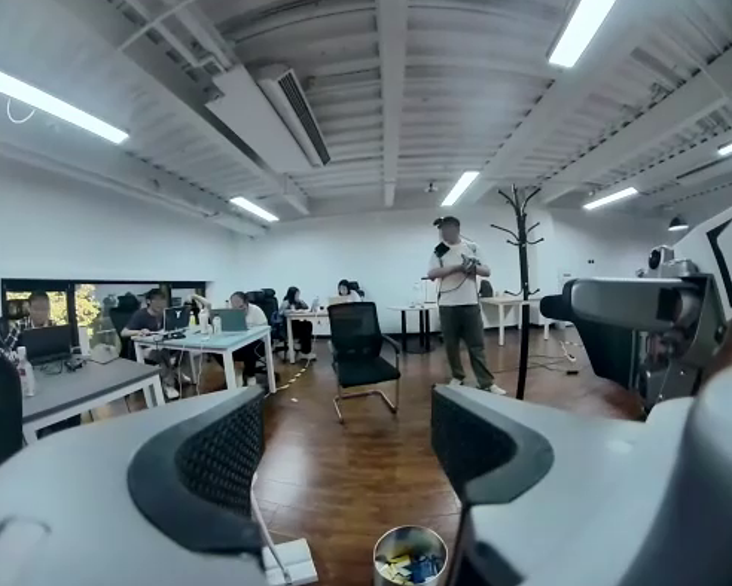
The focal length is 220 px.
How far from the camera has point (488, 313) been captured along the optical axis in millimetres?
4334

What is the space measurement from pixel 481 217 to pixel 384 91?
3.554 metres

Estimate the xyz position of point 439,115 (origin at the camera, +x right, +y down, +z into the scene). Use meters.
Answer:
(0.835, -1.911, 2.002)

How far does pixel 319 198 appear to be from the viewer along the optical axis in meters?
4.213

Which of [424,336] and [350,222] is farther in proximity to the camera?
[350,222]

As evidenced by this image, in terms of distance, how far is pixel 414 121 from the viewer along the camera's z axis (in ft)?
6.921

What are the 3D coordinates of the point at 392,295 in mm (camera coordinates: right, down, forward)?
(501, 43, 4318)

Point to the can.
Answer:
(409,565)

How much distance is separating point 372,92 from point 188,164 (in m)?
2.517

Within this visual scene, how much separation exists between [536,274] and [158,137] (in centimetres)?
647.5

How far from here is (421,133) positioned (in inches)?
91.81

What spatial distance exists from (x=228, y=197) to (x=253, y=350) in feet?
9.843

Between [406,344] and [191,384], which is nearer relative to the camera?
[191,384]

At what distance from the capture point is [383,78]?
1305mm

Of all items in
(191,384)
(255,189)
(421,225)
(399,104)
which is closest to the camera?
(399,104)

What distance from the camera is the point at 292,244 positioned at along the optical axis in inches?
174.46

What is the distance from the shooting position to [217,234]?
153.43 inches

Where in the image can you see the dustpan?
(290, 559)

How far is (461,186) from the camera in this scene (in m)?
2.753
